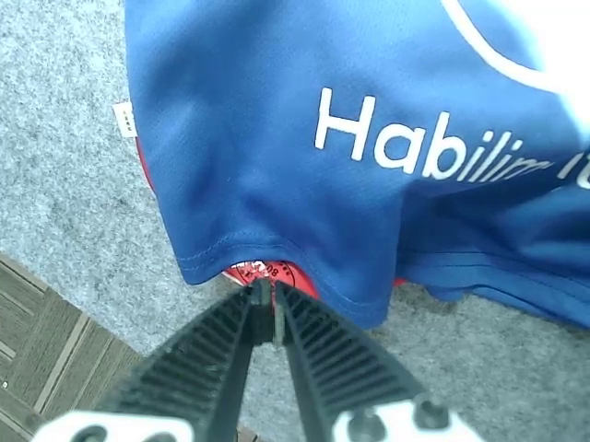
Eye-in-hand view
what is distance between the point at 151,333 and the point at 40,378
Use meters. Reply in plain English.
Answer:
Around 1.168 meters, point to point.
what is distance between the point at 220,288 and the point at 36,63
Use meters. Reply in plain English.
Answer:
Around 0.168 meters, point to point.
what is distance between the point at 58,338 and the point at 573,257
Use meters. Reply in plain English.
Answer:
Around 1.261 meters, point to point.
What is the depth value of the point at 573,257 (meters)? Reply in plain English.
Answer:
Roughly 0.184 meters.
